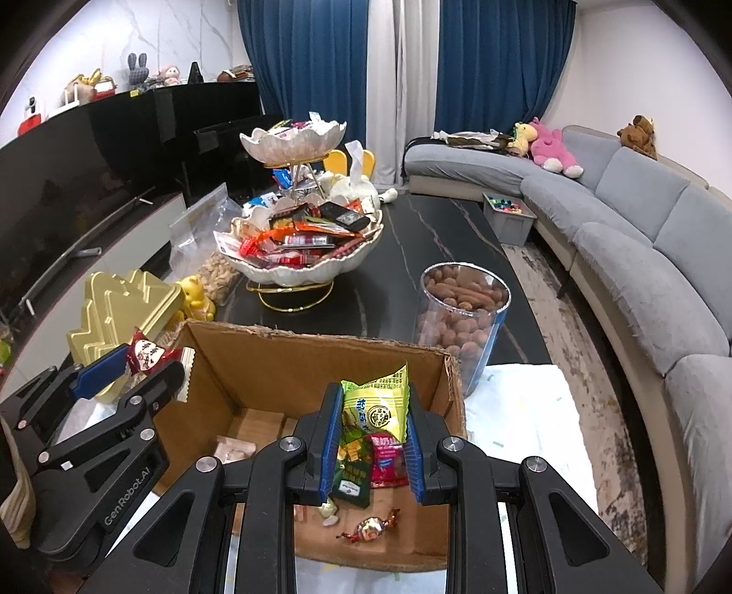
Estimate how far from the lens the spot at pixel (253, 96) is.
Answer: About 182.3 centimeters from the camera.
From where the camera stands, is the spot at pixel (187, 273) or the spot at pixel (197, 175) closer?
Answer: That's the spot at pixel (187, 273).
What's the range from the camera to the spot at pixel (453, 261)?
Answer: Close to 57.6 centimeters.
Camera-wise, the spot at pixel (447, 450) or the spot at pixel (405, 324), which is closer?
Answer: That would be the spot at pixel (447, 450).
Report the point-to-point distance between the spot at pixel (253, 96) and the spot at pixel (447, 450).
Answer: Roughly 288.8 centimeters.
Tell me the distance between the camera and the spot at pixel (298, 179).
Answer: I'd say 76.2 centimeters.
